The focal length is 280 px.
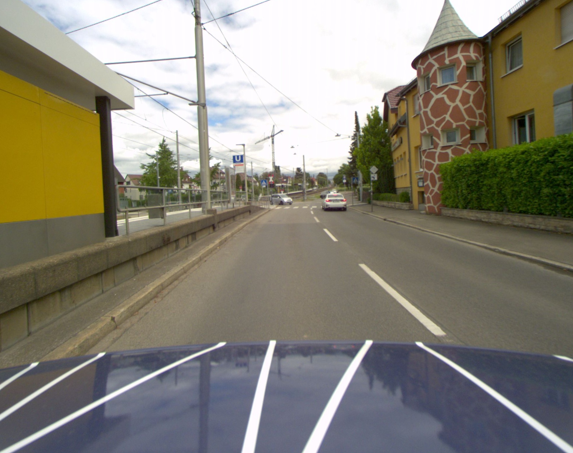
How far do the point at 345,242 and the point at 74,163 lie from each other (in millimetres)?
7849

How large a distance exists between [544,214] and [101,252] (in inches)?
445

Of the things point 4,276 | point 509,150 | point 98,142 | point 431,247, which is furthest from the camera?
point 509,150

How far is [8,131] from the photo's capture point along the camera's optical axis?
279 centimetres

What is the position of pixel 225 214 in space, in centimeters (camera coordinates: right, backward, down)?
(-263, -1214, -54)

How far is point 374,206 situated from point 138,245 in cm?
2377

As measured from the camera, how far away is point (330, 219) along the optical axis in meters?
17.8

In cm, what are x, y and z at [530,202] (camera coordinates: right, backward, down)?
(753, -915, -79)

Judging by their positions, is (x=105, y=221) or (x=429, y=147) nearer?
(x=105, y=221)

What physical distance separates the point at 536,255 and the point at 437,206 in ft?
25.6

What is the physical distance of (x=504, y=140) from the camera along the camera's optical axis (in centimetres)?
1298

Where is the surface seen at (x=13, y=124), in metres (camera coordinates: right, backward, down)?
(-2.95, -2.84, -1.09)

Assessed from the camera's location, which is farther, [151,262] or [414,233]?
[414,233]

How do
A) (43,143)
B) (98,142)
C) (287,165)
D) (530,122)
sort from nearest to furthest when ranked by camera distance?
(43,143), (98,142), (530,122), (287,165)

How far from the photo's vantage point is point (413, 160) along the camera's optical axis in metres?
18.4

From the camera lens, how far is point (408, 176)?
19723 mm

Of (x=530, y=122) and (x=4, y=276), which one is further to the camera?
(x=530, y=122)

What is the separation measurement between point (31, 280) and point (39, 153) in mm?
1463

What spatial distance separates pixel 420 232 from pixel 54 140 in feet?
37.4

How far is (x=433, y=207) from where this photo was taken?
14.7 m

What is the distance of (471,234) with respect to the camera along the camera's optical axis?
10156 mm

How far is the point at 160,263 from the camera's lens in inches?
241

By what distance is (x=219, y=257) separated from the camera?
25.5 feet
